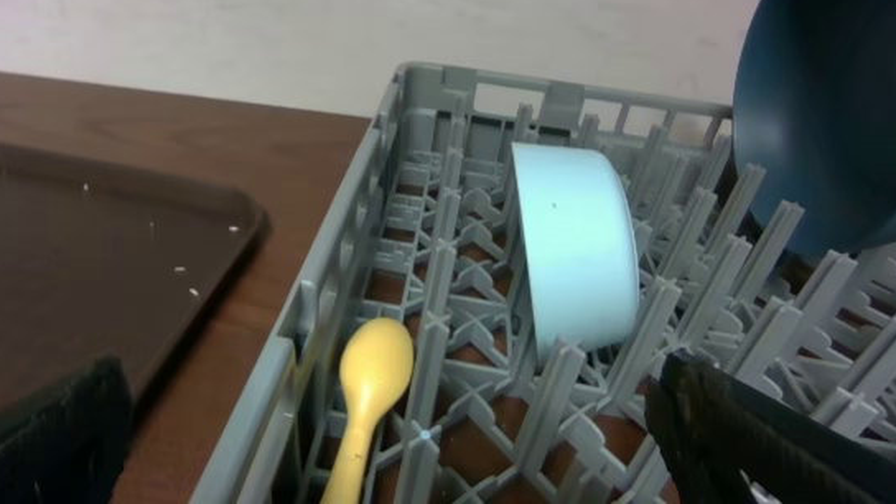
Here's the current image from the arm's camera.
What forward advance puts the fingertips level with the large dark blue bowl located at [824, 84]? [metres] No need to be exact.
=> approximately 0.29 m
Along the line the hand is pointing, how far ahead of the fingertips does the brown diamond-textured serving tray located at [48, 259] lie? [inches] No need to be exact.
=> approximately 9 in
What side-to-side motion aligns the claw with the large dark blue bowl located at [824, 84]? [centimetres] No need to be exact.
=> 30 cm right
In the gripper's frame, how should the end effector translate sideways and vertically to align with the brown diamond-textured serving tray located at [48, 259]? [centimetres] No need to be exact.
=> 22 cm left, 11 cm down
